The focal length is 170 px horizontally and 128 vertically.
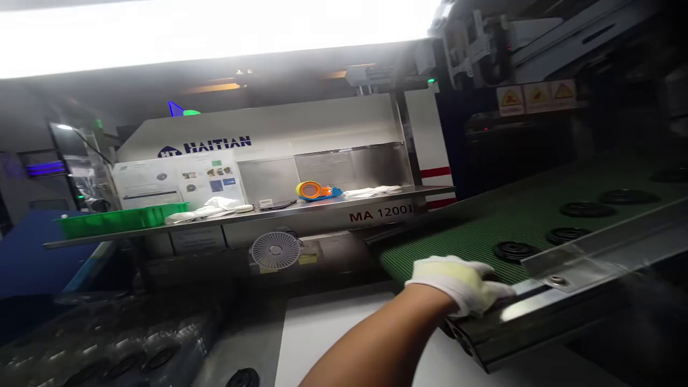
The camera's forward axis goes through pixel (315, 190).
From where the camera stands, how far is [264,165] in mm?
650

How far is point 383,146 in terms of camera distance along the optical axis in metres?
0.68

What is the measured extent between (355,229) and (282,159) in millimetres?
513

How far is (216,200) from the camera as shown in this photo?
1.963ft

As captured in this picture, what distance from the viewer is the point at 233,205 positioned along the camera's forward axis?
1.911ft

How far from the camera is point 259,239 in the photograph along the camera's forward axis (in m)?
0.53

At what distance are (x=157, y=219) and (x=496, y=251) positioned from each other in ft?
2.74

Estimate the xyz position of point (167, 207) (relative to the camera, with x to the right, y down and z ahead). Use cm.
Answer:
(-47.3, 7.2, 54.0)

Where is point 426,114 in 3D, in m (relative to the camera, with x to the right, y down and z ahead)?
(0.473, -0.428, 0.713)

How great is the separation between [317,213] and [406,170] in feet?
1.45

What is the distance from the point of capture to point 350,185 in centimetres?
67.4

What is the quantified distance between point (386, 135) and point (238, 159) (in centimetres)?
60.3

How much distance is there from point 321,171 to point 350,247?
42.6cm

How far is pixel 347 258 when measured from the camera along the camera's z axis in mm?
673

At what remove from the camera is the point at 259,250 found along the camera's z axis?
1.731ft

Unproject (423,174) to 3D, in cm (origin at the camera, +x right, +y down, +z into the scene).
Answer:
(44.9, -9.1, 69.5)

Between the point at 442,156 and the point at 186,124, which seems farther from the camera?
the point at 442,156

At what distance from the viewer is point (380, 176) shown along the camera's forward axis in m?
0.69

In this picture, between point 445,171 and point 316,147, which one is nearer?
point 316,147

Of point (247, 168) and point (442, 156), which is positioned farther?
point (442, 156)

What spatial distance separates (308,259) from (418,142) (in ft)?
2.50
